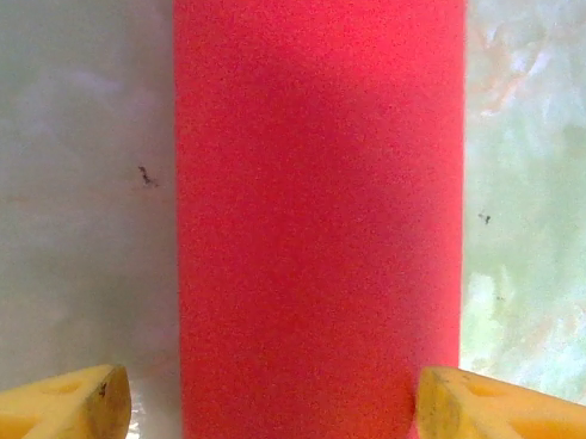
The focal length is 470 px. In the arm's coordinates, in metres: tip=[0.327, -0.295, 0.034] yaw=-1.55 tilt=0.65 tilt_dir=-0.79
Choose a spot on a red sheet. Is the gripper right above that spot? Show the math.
Red sheet: pixel (319, 37)
Spot straight below the gripper: (266, 354)
Gap right in the picture ≈ 0.009 m
Gap up in the picture ≈ 0.065 m
Picture right, in the arm's axes = (cos(yaw), sin(yaw)) = (cos(-1.55), sin(-1.55)) = (0.021, -1.000)
Picture up, in the arm's axes = (-sin(yaw), cos(yaw)) = (1.000, 0.021)
Move = gap right · picture right + gap up · picture up = 0.009 · (0.021, -1.000) + 0.065 · (1.000, 0.021) = (0.065, -0.008) m
New position = tip + move = (0.327, -0.295) + (0.065, -0.008) = (0.392, -0.303) m
Length of the move = √(0.065² + (-0.008)²) = 0.065 m
Lined up (within 0.02 m)? 0.065 ≥ 0.02, so no
